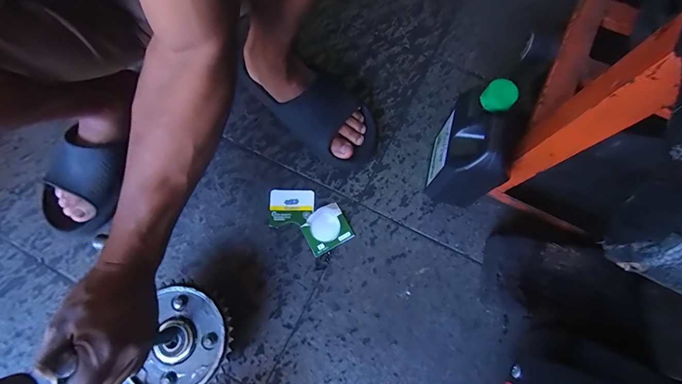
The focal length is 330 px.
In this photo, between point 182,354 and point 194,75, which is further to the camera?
point 182,354

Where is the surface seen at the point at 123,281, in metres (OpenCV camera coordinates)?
(-0.205, 0.084, 0.312)

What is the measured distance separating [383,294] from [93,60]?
0.46m

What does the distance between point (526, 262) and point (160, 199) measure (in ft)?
1.45

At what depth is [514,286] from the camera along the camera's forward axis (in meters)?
0.43

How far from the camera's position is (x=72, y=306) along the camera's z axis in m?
0.29

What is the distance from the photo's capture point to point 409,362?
1.489ft

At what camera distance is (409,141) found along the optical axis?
545 millimetres

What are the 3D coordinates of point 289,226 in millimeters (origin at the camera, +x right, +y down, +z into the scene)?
(-80, 53, 507)

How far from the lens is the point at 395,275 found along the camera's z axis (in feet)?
1.60

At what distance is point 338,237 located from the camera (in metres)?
0.50

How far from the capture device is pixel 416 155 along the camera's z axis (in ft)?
1.76

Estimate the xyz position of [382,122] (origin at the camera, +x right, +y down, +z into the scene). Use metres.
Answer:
(0.069, -0.117, 0.557)

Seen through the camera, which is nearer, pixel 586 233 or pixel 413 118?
pixel 586 233

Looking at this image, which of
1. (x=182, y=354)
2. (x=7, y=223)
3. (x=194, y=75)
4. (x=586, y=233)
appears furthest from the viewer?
(x=7, y=223)

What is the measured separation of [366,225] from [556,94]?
0.30 m

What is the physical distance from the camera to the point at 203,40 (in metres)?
0.28

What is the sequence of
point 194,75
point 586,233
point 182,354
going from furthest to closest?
point 586,233
point 182,354
point 194,75

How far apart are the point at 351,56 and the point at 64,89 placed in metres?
0.41

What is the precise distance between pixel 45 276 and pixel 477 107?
652 millimetres

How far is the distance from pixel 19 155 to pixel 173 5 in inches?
19.98

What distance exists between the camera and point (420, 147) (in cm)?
54.1

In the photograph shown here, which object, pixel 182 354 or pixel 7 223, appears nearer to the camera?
pixel 182 354
